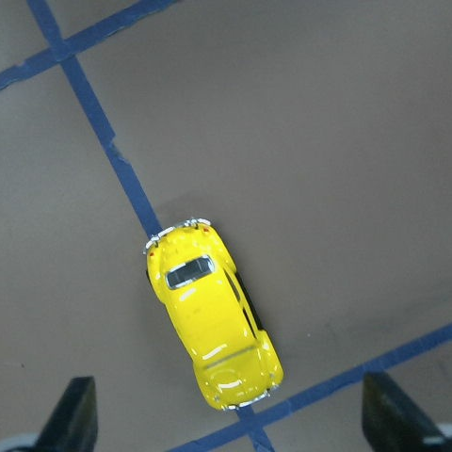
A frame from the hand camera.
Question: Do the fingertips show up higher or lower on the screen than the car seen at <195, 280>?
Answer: The fingertips are lower in the photo.

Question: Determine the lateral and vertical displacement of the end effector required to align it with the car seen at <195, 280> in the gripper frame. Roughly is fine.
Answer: The in-plane displacement from the gripper axis to the car seen at <195, 280> amounts to 1cm left and 2cm up.

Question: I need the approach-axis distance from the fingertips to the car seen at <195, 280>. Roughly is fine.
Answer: Ignoring sideways offset, the car seen at <195, 280> is ahead of the fingertips along the tool axis by 7cm.

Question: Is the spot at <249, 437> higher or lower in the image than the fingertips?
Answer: The spot at <249, 437> is lower in the image.

